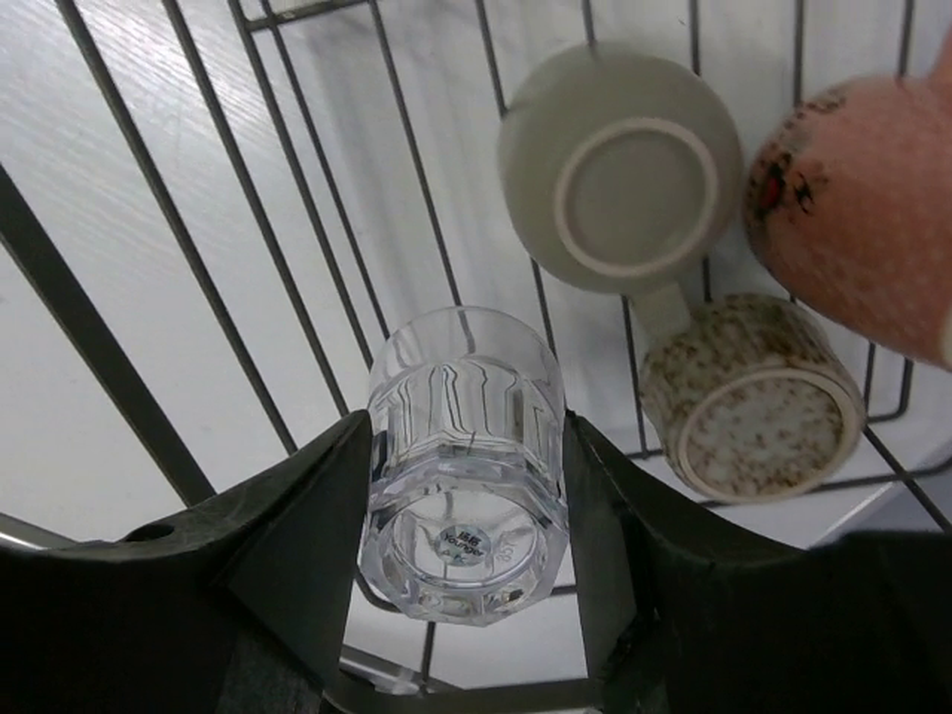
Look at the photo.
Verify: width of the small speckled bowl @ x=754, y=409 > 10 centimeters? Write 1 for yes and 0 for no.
0
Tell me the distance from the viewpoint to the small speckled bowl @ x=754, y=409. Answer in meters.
0.191 meters
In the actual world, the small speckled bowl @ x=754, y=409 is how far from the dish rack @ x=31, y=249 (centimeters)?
19.8 centimeters
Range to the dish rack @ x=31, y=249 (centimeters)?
11.5 centimeters
